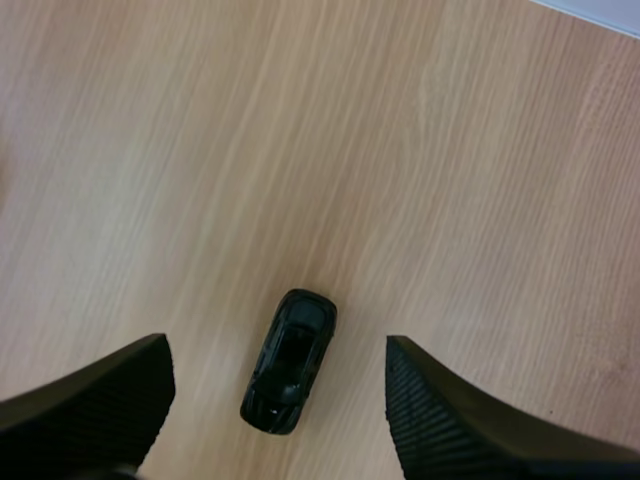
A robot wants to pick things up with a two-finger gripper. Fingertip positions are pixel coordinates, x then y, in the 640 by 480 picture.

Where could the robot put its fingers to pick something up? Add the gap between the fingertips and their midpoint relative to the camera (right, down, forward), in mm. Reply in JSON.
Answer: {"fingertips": [[240, 339], [338, 377]], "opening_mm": 50, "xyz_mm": [-16, 55, 185]}

